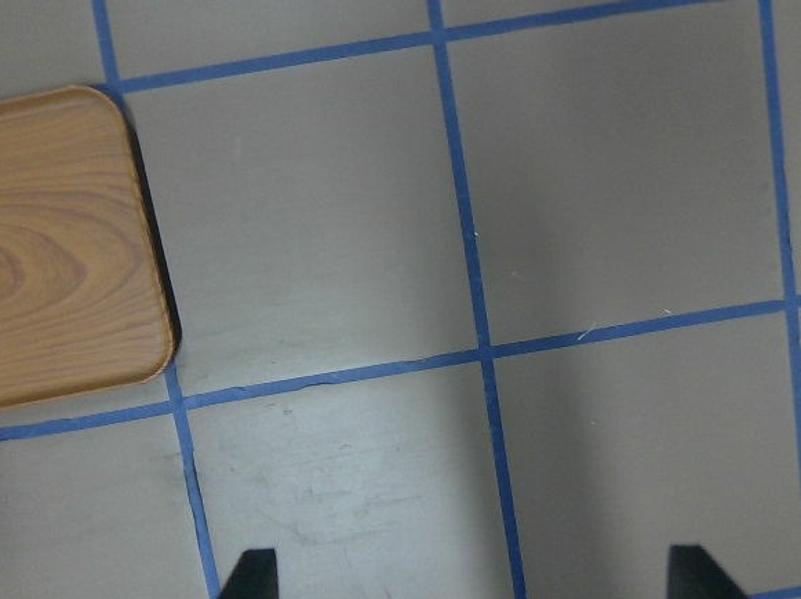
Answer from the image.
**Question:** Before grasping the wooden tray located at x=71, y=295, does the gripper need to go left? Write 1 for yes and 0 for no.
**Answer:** 1

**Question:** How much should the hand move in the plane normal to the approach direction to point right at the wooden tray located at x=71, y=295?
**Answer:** left: 27.3 cm / up: 5.2 cm

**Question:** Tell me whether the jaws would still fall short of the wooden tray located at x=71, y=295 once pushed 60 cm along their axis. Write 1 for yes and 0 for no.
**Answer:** 0

